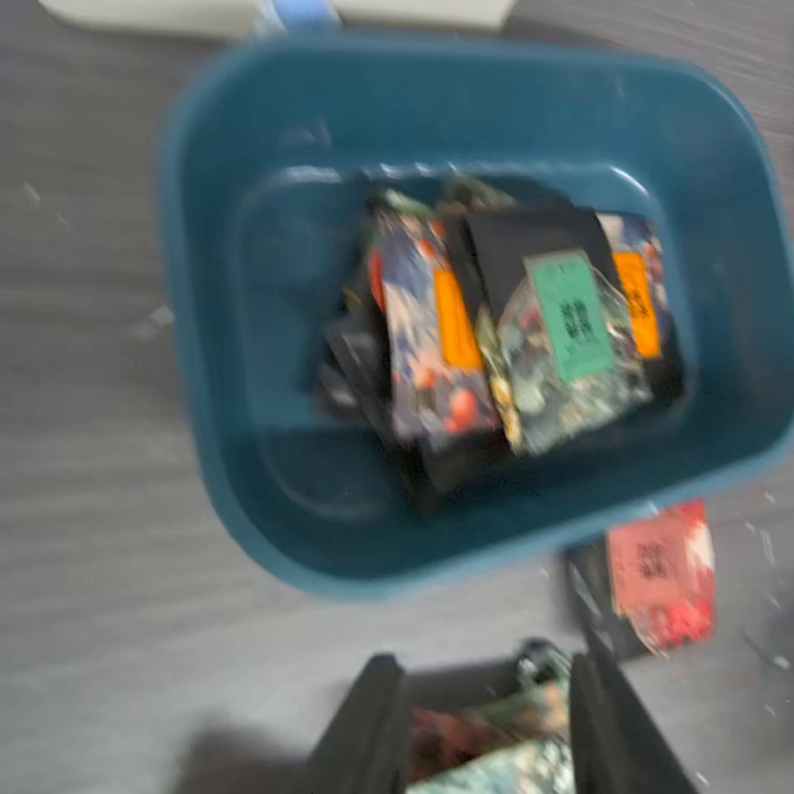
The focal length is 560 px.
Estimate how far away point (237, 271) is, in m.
0.214
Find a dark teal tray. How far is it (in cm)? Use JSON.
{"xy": [312, 118], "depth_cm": 20.5}
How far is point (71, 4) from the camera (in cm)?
19.6
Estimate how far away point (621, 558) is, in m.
0.255
